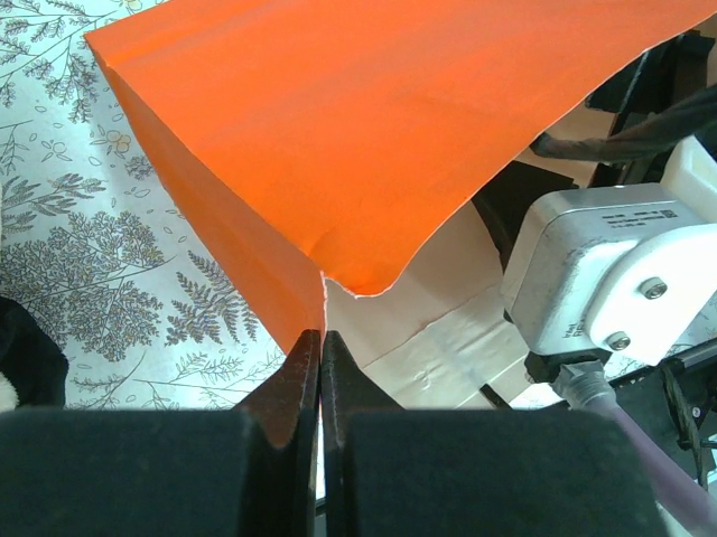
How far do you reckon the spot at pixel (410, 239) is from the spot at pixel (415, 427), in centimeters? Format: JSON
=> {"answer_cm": 10.5}
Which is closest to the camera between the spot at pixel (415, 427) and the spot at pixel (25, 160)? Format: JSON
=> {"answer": "spot at pixel (415, 427)"}
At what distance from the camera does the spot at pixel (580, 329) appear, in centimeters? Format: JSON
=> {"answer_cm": 13.0}
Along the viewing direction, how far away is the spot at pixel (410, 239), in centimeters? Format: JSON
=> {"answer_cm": 13.7}
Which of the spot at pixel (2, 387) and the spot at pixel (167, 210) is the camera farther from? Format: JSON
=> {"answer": "spot at pixel (167, 210)"}
